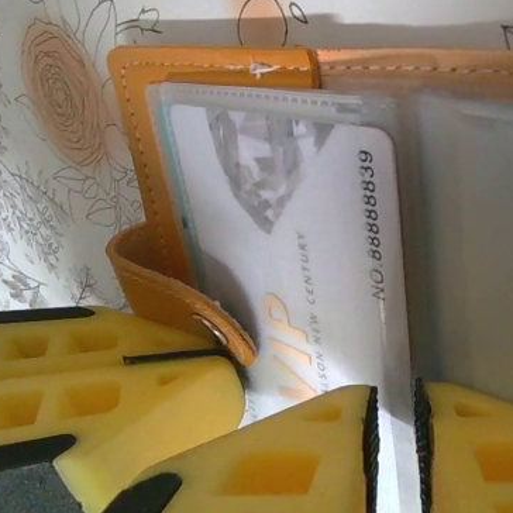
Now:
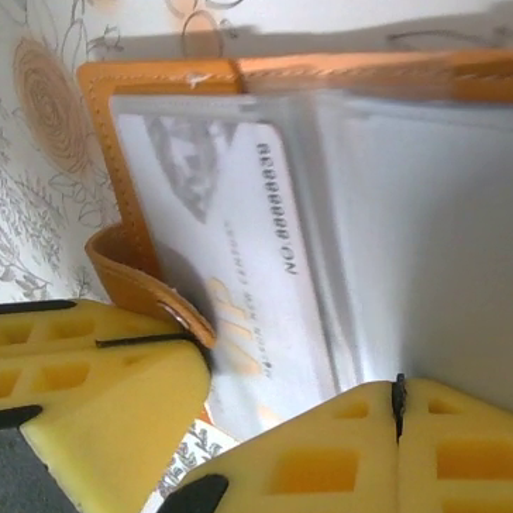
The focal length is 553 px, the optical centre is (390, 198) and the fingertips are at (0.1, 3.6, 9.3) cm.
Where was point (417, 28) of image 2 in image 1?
out of view
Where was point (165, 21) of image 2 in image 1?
[218, 4]
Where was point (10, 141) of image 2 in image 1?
[9, 130]
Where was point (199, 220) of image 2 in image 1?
[263, 229]
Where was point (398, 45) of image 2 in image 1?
out of view
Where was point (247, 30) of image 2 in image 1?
[320, 16]
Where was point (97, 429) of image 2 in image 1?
[133, 459]
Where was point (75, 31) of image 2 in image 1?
[102, 11]
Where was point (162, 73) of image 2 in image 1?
[217, 62]
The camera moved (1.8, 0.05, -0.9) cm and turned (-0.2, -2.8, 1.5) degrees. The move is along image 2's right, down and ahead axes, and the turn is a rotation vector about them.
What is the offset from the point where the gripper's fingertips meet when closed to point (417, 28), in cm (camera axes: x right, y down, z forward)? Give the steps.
Same point in image 1: out of view, so can't triangulate
Estimated depth ≈ 7.8 cm
Right of the camera = (x − centre x) × depth / focal length = (417 − 390) × 7.8 / 553 = 0.4 cm
Down from the camera = (y − centre y) × depth / focal length = (28 − 198) × 7.8 / 553 = -2.4 cm
Offset = (right, down, depth) − fingertips = (0.4, -2.4, 7.8) − (0.1, 3.6, 9.3) = (0.3, -6.0, -1.5) cm
Between the fingers? no
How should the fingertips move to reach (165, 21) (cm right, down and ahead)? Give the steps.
Same point in image 1: (218, 4)
Lens distortion: small
Without the rotation = (218, 4) rotated by (0.2, 2.8, -1.5) degrees = (242, 9)
Parallax in x = 242 − 165 = 77 px
Pixels from centre = 242 − 390 = -148 px
Depth = (focal length × move right − pixels from centre × move ahead) / parallax = (553 × 1.8 − (-148) × (-0.9)) / 77 = (995.4 − 133.2) / 77 = 862.2 / 77 = 11.2 cm
Right of the camera = (x − centre x) × depth / focal length = (165 − 390) × 11.2 / 553 = -4.6 cm
Down from the camera = (y − centre y) × depth / focal length = (21 − 198) × 11.2 / 553 = -3.6 cm
Offset = (right, down, depth) − fingertips = (-4.6, -3.6, 11.2) − (0.1, 3.6, 9.3) = (-4.7, -7.2, 1.9) cm
Between the fingers? no
